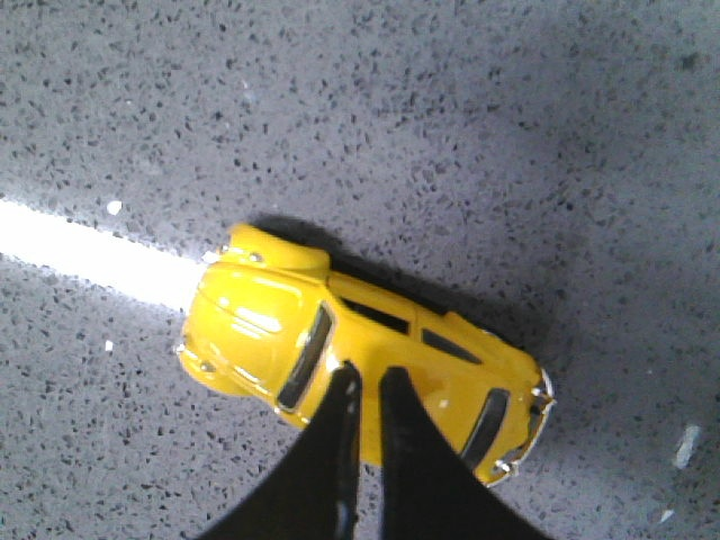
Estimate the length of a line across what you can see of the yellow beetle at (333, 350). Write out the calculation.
Physical span ≈ 10.2 cm
Opposite edges: (198, 287), (533, 444)
Span in pixels = √((533 - 198)² + (444 - 287)²) = 370 px
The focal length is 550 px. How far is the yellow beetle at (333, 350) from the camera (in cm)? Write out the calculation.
Distance from the camera = focal length · physical span / span in pixels = 550 · 10.2 / 370 = 15.2 cm
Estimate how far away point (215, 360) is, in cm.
14.6
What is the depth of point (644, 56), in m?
0.17
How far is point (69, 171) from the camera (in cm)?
16.5
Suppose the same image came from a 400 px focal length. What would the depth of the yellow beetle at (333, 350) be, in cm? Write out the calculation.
Distance from the camera = focal length · physical span / span in pixels = 400 · 10.2 / 370 = 11.0 cm
